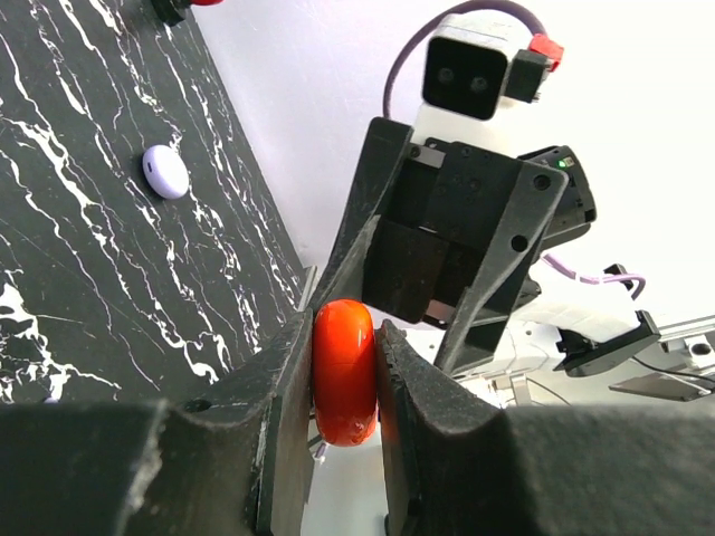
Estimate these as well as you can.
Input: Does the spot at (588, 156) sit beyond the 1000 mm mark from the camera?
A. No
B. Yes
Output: A
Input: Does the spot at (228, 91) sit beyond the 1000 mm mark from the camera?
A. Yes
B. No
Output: B
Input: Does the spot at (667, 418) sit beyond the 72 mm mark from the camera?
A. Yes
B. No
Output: B
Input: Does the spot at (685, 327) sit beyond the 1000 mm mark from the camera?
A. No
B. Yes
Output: A
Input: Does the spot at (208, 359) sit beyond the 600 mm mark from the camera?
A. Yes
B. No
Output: B
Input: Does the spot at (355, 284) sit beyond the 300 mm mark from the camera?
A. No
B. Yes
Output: A
